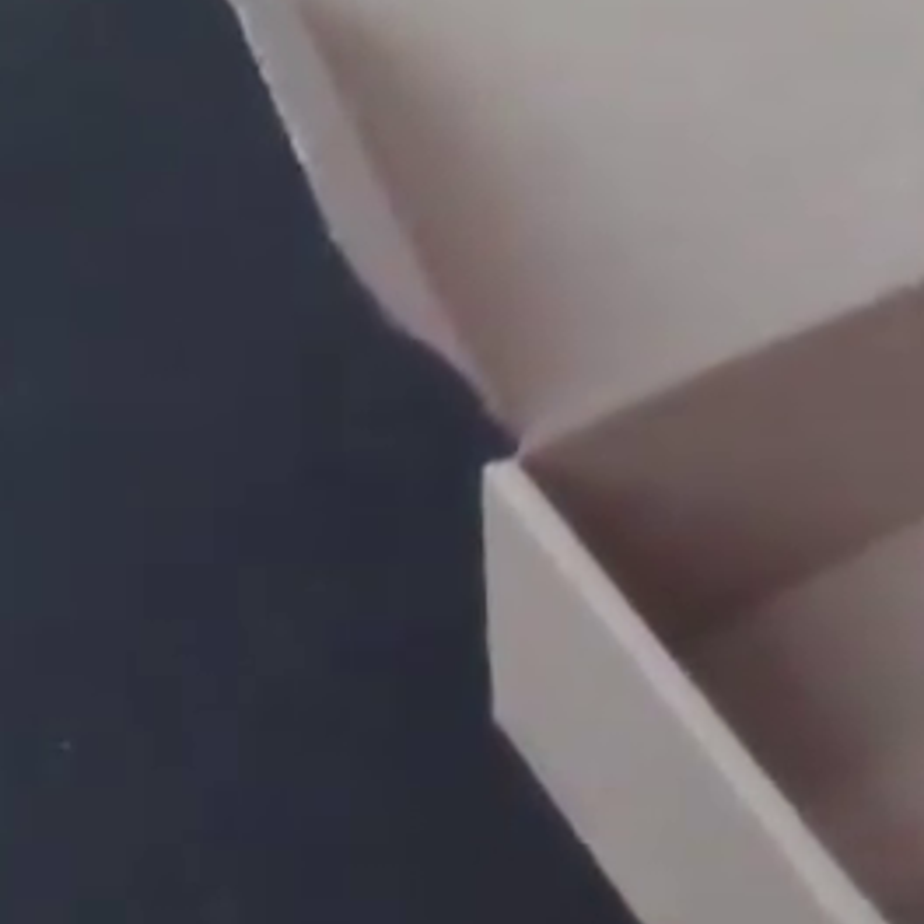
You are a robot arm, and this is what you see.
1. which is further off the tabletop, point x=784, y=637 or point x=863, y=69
Point x=863, y=69.
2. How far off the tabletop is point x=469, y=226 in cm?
Approx. 10.8 centimetres.
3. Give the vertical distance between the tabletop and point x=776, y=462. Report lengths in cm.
Approx. 5.1 centimetres.
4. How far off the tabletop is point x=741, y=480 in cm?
Approx. 5.1 centimetres.
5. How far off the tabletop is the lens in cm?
Approx. 36.4 centimetres.
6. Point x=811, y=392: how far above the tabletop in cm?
Approx. 7.0 centimetres.
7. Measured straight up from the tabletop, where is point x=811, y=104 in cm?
Approx. 10.9 centimetres.
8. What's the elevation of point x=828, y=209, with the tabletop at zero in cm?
Approx. 10.0 centimetres.
